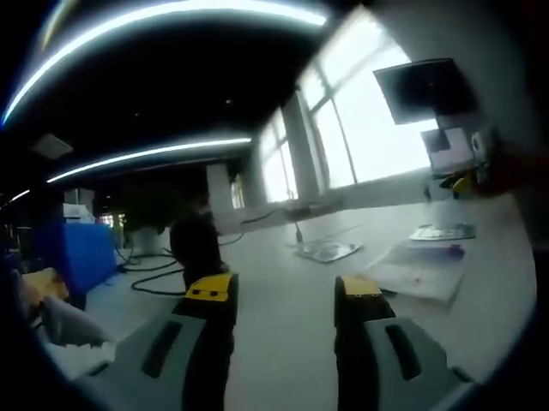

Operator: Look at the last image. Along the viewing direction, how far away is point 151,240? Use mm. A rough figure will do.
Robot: 620 mm.
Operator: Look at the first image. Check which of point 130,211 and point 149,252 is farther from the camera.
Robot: Point 149,252.
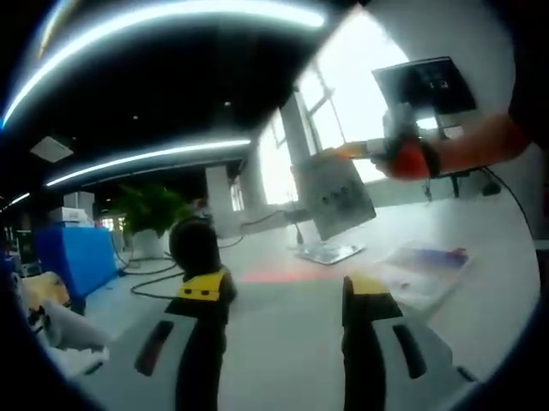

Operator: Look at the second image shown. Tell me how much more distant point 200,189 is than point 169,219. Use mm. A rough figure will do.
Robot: 3820 mm.
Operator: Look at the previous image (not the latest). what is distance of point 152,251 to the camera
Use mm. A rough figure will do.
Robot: 622 mm.
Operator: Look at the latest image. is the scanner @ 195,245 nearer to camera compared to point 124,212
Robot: Yes.
